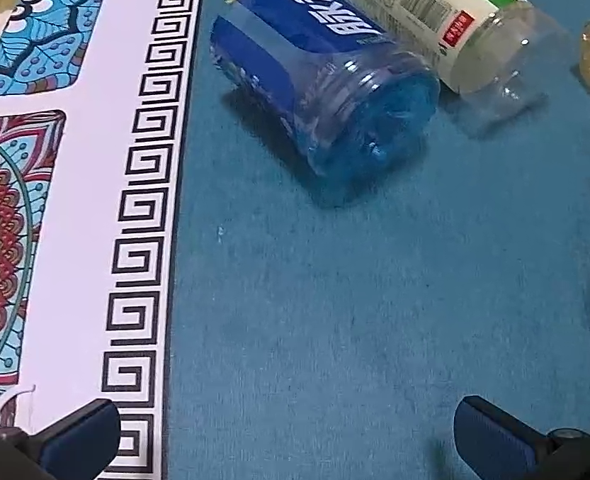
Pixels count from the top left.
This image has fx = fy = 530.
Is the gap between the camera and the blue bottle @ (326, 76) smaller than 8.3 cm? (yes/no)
No
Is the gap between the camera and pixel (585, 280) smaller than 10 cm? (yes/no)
No
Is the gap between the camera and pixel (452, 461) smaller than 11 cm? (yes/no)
No
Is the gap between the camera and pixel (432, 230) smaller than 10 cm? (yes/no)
No
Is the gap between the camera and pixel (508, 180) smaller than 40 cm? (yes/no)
Yes
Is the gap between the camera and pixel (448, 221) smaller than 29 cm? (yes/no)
Yes
